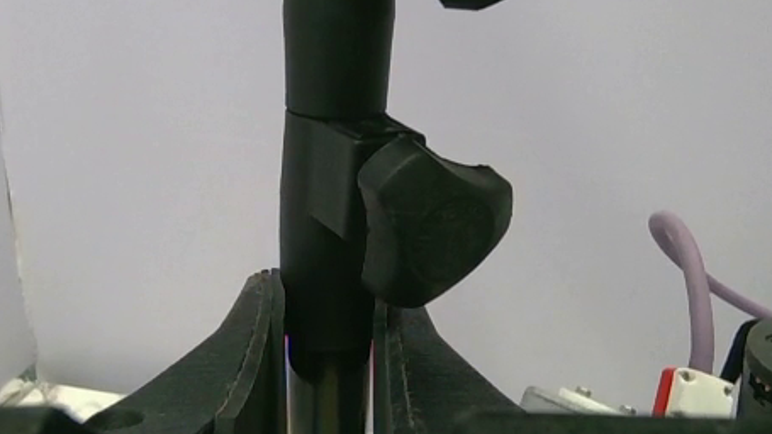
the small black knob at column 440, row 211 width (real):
2.1 cm
